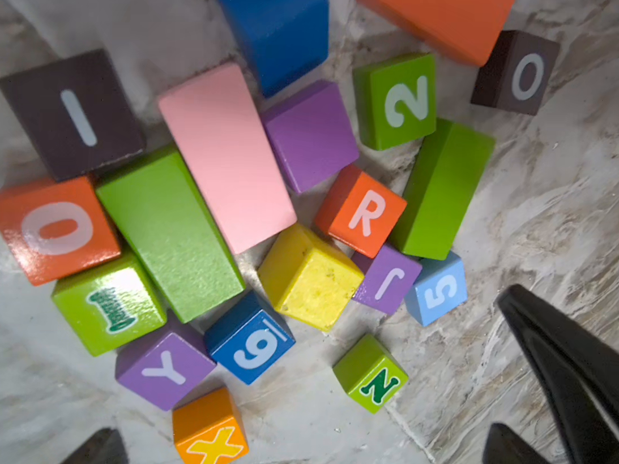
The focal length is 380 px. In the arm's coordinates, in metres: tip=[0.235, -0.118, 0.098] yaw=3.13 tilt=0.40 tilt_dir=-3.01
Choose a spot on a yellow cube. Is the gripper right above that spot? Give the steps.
Yellow cube: at (310, 279)
Spot straight below the gripper: (236, 293)
Error right in the picture ≈ 0.026 m
Error up in the picture ≈ 0.007 m
Picture right, in the arm's axes = (cos(yaw), sin(yaw)) = (cos(3.13), sin(3.13)) = (-1.000, 0.012)
Picture up, in the arm's axes = (-sin(yaw), cos(yaw)) = (-0.012, -1.000)
Move = error right · picture right + error up · picture up = 0.026 · (-1.000, 0.012) + 0.007 · (-0.012, -1.000) = (-0.026, -0.007) m
Target = tip + move = (0.235, -0.118) + (-0.026, -0.007) = (0.209, -0.125) m
Distance to move = √((-0.026)² + (-0.007)²) = 0.027 m
Lined up (within 0.02 m)? 0.027 ≥ 0.02, so no
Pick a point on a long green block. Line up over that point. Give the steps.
Long green block: at (441, 188)
Spot straight below the gripper: (236, 293)
Error right in the picture ≈ 0.098 m
Error up in the picture ≈ 0.029 m
Picture right, in the arm's axes = (cos(yaw), sin(yaw)) = (cos(3.13), sin(3.13)) = (-1.000, 0.012)
Picture up, in the arm's axes = (-sin(yaw), cos(yaw)) = (-0.012, -1.000)
Move = error right · picture right + error up · picture up = 0.098 · (-1.000, 0.012) + 0.029 · (-0.012, -1.000) = (-0.098, -0.028) m
Target = tip + move = (0.235, -0.118) + (-0.098, -0.028) = (0.137, -0.146) m
Distance to move = √((-0.098)² + (-0.028)²) = 0.102 m
Lined up before moving (within 0.02 m)? 0.102 ≥ 0.02, so no
